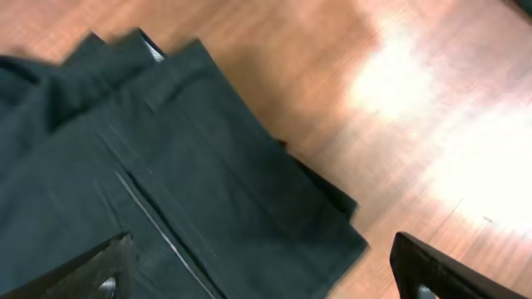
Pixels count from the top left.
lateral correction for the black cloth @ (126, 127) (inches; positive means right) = -4.5
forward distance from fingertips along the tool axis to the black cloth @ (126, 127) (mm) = 136
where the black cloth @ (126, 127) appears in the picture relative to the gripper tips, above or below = above
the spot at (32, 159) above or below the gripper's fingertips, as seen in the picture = above
